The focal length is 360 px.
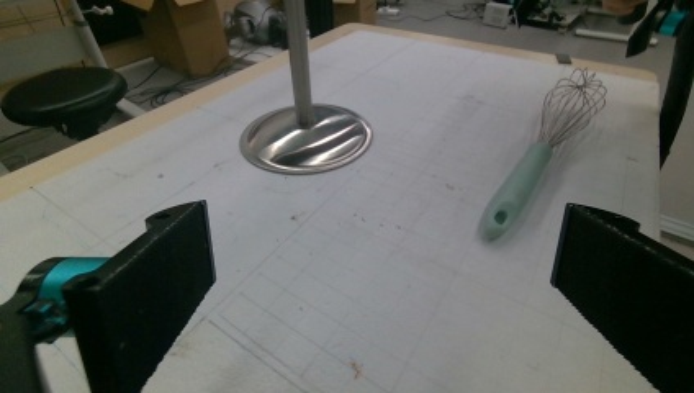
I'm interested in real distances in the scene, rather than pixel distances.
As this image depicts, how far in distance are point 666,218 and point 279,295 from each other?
1298mm

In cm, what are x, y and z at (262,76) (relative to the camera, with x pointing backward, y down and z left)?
(-54.6, -18.5, 13.0)

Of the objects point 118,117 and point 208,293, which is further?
point 118,117

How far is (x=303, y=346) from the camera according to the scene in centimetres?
22.0

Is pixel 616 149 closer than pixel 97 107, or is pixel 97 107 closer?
pixel 616 149

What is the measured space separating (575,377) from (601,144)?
0.281m

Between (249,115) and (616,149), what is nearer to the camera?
(616,149)

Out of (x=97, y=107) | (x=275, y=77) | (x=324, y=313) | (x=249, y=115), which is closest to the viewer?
(x=324, y=313)

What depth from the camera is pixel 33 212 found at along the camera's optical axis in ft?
1.050

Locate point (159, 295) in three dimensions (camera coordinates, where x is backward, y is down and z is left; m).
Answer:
(-0.070, 0.020, 0.037)

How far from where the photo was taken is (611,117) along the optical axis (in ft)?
1.409

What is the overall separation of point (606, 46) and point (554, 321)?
2774 millimetres

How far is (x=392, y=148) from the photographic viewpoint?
15.18 inches

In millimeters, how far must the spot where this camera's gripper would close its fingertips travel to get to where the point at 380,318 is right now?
141

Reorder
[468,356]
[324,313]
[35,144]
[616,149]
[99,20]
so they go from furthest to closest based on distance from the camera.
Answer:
[99,20] → [35,144] → [616,149] → [324,313] → [468,356]

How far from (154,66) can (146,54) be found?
136 millimetres

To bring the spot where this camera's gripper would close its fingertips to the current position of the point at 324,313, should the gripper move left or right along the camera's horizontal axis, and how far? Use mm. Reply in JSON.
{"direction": "left", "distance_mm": 25}

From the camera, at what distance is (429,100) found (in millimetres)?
472

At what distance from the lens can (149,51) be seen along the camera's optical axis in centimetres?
227.6

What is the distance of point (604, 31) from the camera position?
8.025ft

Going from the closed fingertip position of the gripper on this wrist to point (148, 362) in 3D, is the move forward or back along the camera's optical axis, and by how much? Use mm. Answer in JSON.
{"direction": "back", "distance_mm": 48}

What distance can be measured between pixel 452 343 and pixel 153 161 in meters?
0.341

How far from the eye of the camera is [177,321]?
0.076 meters

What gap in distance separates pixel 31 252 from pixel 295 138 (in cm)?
24.8

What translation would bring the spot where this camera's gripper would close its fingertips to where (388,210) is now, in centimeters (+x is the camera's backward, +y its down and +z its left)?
(-19.8, 0.5, -2.7)

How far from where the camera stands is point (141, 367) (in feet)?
0.210

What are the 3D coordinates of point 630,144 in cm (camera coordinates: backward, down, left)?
(-38.1, -5.6, -30.7)
